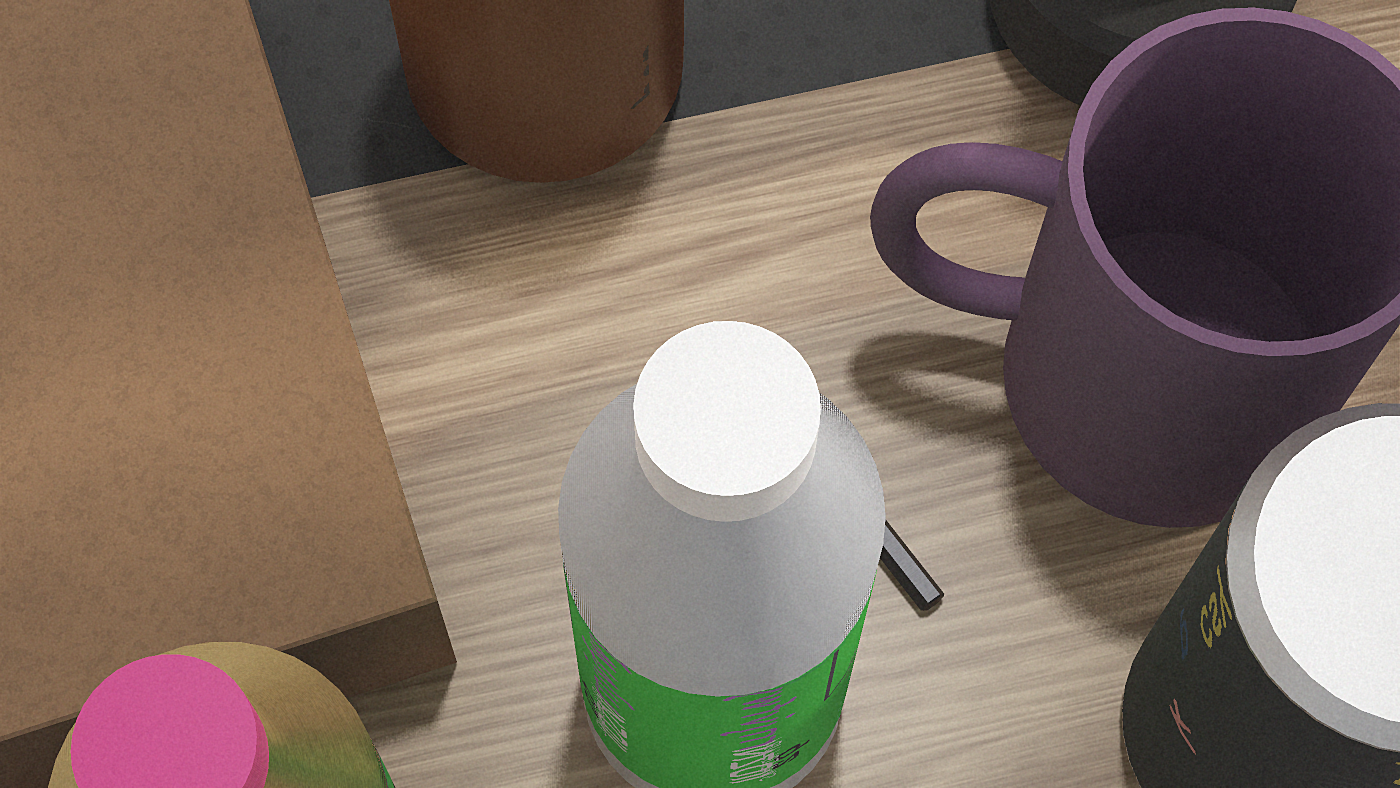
What's the length of the vector from the point at 716,329 to the bottle at 719,563? In mm, please.
42

What's the length of the vector from the mug at 1215,228 to the point at 482,2? In mm, please.
187

What's the length of the vector from the point at 1150,193 to the point at 1335,556? In mm, please.
153

What's the length of the vector from the point at 286,729 to the point at 30,530? In mm, please.
118

Who's farther from the camera here, the mug at 1215,228 or the point at 1335,556?
mug at 1215,228

Find the distance between the bottle at 719,563 and the camera. In mm, please.
416

what depth is the point at 30,530 at
In mm, please.
518

Distance of the point at 716,329 from the lens? In mm, please.
401

